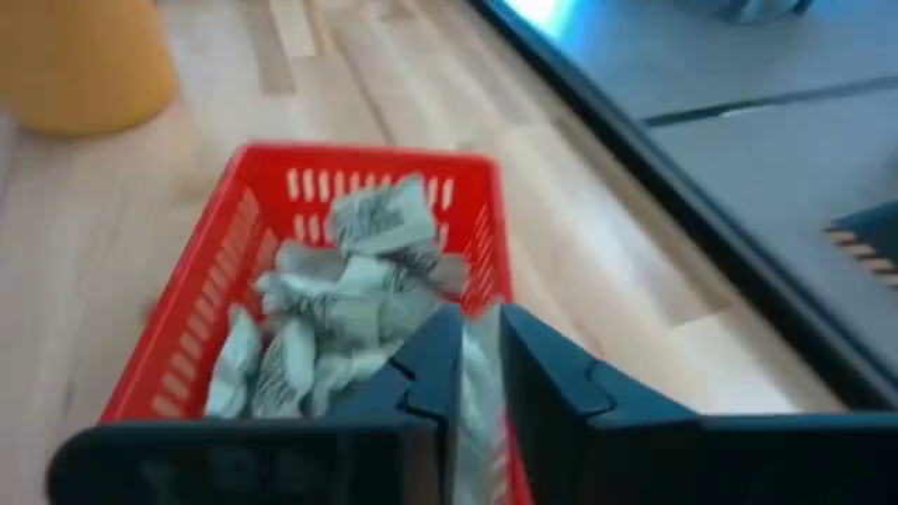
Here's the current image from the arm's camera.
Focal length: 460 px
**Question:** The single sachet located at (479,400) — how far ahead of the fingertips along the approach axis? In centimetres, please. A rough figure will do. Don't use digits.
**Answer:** One centimetre

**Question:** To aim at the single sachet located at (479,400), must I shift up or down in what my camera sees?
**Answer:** Down

